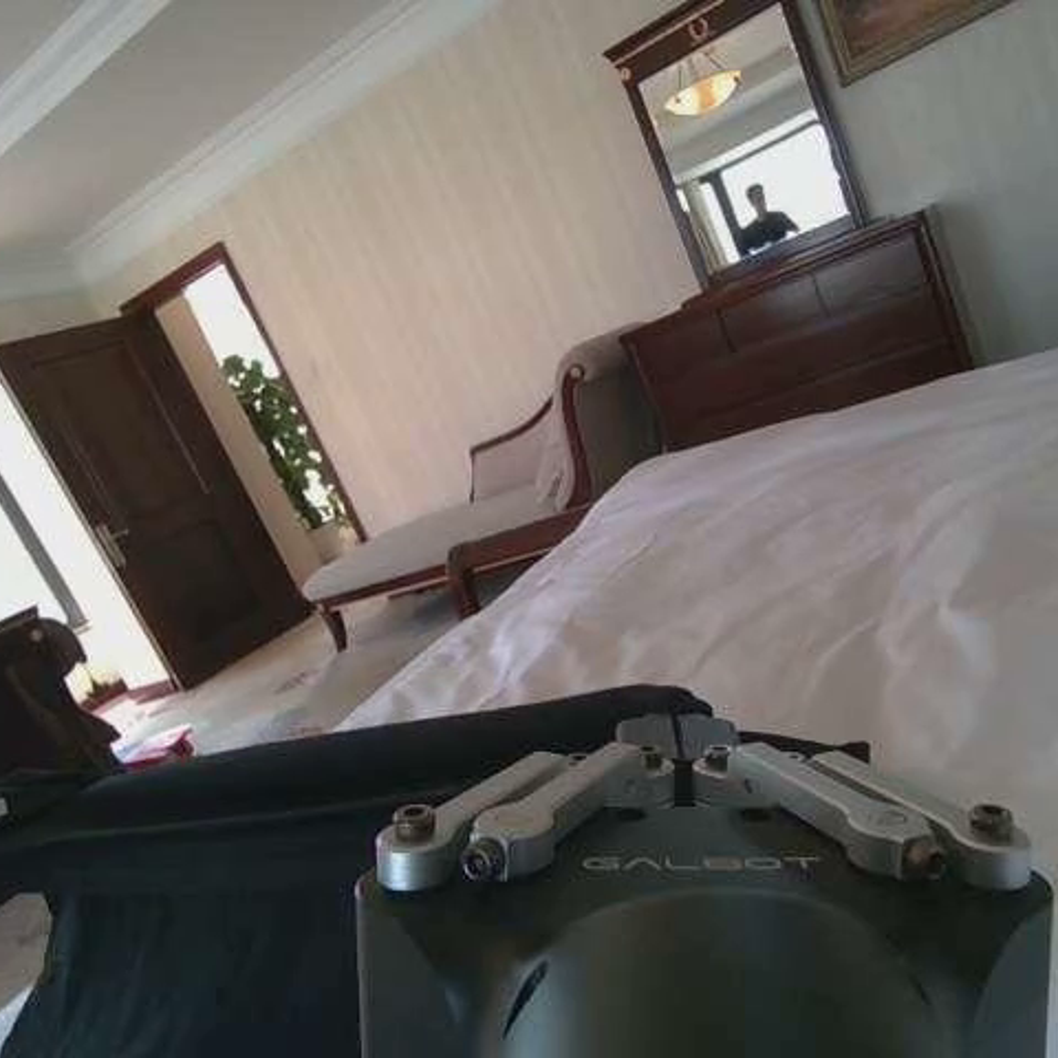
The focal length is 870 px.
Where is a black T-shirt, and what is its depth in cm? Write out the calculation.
Pixel: (768, 230)
Edges: (740, 244), (789, 219)
Size in pixels = √((789 − 740)² + (244 − 219)²) = 55 px
Real size ≈ 21.0 cm
Distance from the camera = focal length × real size / size in pixels = 870 × 21.0 / 55 = 332.2 cm
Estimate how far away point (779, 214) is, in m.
3.34
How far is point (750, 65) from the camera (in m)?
3.18
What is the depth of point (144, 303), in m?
4.85
